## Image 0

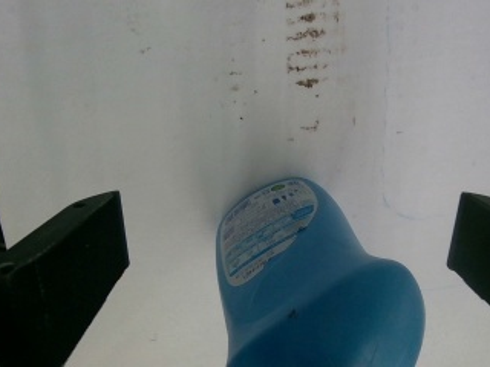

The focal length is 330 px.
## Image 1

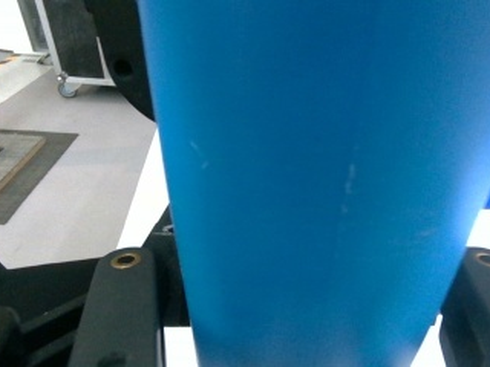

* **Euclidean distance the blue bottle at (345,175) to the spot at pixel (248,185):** 0.5 in
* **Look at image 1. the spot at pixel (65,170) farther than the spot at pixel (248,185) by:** 54.6 in
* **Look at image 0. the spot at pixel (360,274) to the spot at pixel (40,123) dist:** 9.3 in
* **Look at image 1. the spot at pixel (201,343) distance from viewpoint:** 2.9 in
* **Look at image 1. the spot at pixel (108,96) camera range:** 80.2 in
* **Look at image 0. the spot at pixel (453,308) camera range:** 12.1 in
